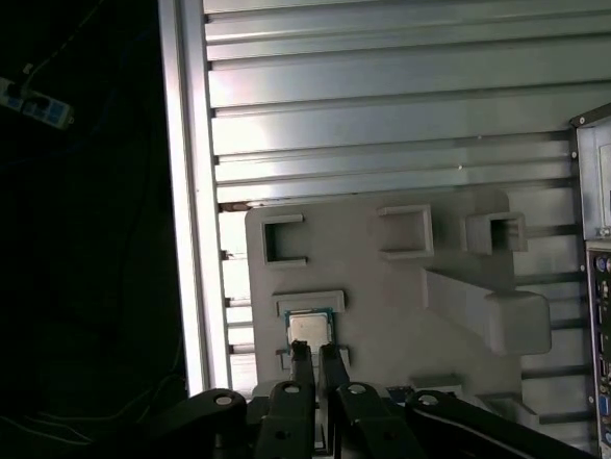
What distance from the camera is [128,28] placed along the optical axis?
1.175 metres

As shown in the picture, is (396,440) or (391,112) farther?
(391,112)

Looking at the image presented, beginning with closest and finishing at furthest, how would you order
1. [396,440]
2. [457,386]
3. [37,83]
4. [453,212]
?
[396,440], [457,386], [453,212], [37,83]

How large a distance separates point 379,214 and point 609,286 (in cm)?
18.2

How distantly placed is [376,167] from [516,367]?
20.4cm

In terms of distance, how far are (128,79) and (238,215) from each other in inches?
40.79

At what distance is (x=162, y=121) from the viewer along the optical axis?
1175mm

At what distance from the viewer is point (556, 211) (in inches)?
13.64

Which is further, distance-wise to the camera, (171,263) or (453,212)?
(171,263)

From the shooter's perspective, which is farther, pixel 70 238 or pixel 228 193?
pixel 70 238

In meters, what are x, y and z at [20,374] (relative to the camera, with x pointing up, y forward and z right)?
(-0.426, 1.181, -0.839)

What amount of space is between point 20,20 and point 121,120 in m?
0.417

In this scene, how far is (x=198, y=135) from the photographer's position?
34.5cm

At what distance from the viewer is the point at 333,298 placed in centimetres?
32.8

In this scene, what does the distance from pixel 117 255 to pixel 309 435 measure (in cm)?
121.6

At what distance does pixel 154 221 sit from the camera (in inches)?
46.36

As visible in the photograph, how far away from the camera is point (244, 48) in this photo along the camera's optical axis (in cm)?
34.5

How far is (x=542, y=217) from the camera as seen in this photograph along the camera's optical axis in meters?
0.346

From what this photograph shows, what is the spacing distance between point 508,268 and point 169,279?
1014 millimetres

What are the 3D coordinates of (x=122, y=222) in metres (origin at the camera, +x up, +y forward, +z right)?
(0.021, 1.176, -0.529)

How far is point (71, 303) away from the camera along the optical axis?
117.7cm

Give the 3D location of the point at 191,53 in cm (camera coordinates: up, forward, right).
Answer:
(14.8, 34.5, -9.7)

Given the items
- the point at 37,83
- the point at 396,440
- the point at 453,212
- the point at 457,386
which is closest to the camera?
the point at 396,440
